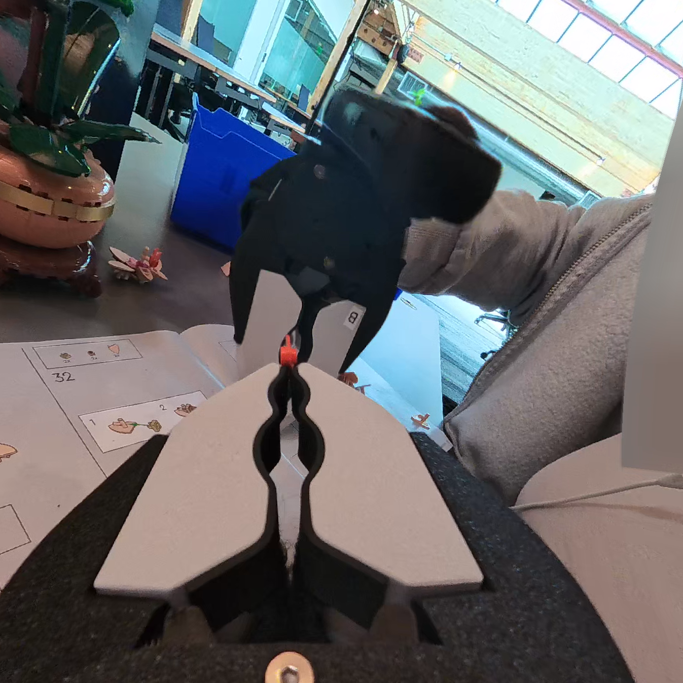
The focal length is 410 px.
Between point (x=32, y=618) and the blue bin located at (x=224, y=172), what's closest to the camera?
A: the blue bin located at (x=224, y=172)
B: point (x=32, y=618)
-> B
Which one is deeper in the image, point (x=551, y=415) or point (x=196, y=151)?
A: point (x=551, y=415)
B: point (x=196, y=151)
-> B
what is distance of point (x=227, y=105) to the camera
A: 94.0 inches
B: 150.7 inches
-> B
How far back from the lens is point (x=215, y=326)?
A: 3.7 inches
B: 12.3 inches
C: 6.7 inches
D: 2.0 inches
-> B
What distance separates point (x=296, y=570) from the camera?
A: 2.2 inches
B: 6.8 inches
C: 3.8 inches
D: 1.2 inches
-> B
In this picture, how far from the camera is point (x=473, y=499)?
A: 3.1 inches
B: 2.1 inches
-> A
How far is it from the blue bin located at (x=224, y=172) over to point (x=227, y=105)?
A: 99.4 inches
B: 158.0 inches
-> B
